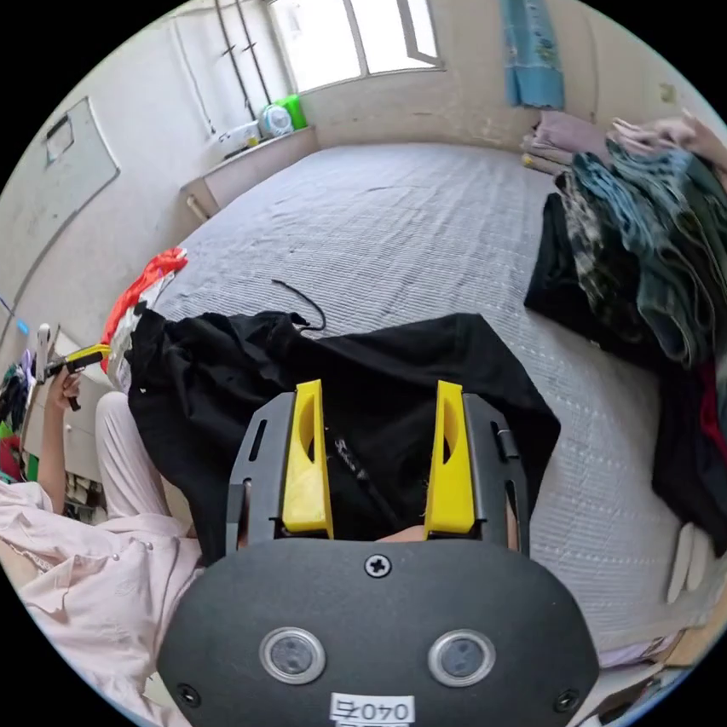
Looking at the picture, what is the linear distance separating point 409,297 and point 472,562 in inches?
16.03

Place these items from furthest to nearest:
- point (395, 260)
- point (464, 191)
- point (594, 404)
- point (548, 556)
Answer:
point (464, 191) → point (395, 260) → point (594, 404) → point (548, 556)

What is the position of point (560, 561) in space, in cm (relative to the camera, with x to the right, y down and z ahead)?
(22.7, 22.9, 15.4)

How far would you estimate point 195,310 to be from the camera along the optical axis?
0.55 metres

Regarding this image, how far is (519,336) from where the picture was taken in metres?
0.32

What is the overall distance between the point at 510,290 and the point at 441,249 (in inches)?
7.08

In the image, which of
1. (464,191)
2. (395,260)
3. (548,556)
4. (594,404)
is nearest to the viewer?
(548,556)

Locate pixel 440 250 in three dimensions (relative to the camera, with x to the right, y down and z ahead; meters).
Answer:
(0.162, -0.246, 0.471)

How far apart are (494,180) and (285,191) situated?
0.93 metres

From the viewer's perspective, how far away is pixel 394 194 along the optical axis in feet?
2.25

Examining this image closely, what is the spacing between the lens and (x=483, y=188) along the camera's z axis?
25.27 inches

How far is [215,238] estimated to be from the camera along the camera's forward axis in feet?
2.74

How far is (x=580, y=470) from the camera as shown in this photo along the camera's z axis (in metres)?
0.20

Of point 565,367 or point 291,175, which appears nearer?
point 565,367

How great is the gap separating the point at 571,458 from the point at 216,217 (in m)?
1.63

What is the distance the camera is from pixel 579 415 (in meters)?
0.24

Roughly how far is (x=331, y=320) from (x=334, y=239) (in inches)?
11.63

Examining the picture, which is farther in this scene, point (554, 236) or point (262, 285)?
point (262, 285)

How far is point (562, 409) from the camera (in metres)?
0.25

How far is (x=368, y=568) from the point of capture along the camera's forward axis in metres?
0.04

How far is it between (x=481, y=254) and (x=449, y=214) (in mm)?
210

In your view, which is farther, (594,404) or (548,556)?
(594,404)

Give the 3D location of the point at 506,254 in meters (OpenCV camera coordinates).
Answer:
(0.306, -0.243, 0.432)
